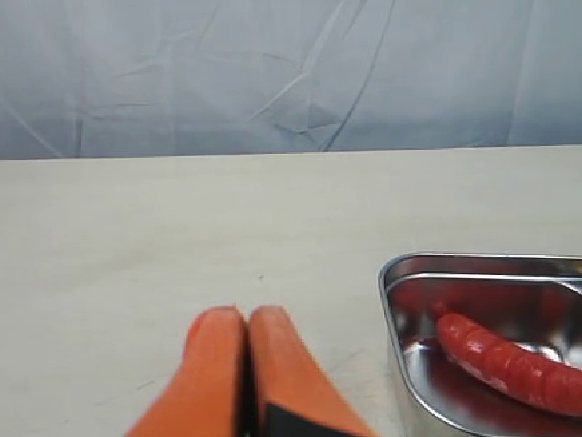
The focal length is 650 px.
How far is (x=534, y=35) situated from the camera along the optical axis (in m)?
0.764

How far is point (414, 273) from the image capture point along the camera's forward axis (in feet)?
1.414

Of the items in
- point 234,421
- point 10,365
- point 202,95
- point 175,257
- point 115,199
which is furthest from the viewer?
point 202,95

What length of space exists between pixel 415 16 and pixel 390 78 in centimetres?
7.3

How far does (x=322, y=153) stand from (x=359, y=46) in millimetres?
130

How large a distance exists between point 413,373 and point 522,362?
66 mm

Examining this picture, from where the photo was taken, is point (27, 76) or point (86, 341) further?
point (27, 76)

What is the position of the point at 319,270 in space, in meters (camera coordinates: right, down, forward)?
(0.022, 0.041, 0.521)

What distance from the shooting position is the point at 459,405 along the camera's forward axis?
0.410 metres

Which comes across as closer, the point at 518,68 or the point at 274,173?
the point at 274,173

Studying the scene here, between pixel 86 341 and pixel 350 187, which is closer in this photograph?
pixel 86 341

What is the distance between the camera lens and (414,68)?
0.765 meters

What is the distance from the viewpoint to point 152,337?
439 mm

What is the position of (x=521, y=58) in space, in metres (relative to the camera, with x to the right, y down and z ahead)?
(0.263, -0.185, 0.776)

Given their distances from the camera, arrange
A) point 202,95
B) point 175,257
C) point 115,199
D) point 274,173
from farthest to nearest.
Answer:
point 202,95, point 274,173, point 115,199, point 175,257

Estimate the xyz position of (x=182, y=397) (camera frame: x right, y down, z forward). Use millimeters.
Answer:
(-14, 23, 85)

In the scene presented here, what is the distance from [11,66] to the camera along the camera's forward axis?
691 millimetres

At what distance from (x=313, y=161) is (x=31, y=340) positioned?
368mm

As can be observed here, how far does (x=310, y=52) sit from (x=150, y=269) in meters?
0.347

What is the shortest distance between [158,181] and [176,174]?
0.023 metres

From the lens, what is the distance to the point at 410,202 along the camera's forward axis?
2.076 feet

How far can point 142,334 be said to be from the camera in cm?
44.1

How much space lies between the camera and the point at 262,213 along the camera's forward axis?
0.599m
